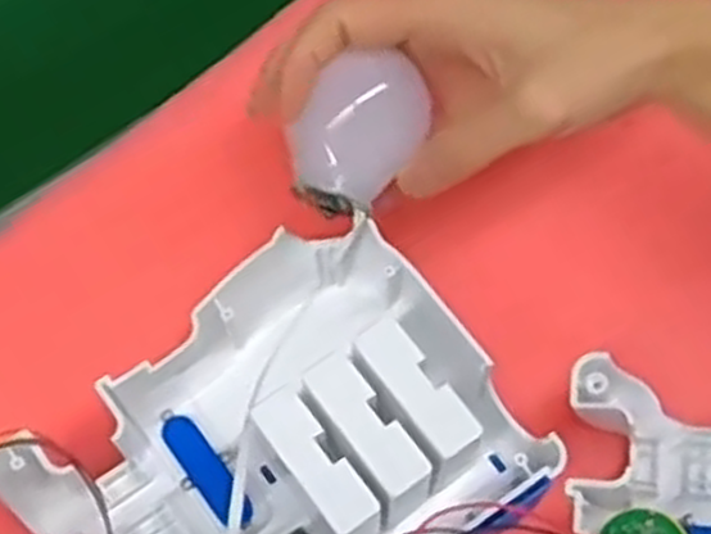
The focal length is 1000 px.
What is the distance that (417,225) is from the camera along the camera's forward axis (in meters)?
0.482

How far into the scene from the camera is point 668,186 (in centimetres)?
45.5

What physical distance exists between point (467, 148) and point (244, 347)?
126mm

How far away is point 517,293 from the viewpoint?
1.568 ft

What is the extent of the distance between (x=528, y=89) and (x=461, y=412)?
0.119 meters

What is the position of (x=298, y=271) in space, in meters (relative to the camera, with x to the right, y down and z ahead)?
(-0.024, 0.002, 0.426)

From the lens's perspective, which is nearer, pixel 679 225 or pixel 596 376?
pixel 596 376

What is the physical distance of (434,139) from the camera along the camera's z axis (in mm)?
395

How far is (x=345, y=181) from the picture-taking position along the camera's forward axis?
393 mm

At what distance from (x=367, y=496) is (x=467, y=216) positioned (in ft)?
0.573

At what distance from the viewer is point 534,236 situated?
0.476 metres

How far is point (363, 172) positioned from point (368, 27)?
0.179 ft

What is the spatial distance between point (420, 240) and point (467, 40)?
0.429 ft

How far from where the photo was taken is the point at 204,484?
39.2 cm

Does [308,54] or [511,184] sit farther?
[511,184]

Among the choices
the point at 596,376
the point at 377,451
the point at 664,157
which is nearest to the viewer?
the point at 377,451

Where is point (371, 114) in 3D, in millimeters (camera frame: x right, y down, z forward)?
(6, -59, 399)

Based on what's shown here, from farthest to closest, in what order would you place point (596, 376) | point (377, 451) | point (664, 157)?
point (664, 157)
point (596, 376)
point (377, 451)

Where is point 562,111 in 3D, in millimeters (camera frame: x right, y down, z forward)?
(75, -56, 369)

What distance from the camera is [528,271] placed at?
1.565 ft

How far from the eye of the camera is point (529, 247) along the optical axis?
0.477 metres

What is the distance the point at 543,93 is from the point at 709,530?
184 mm
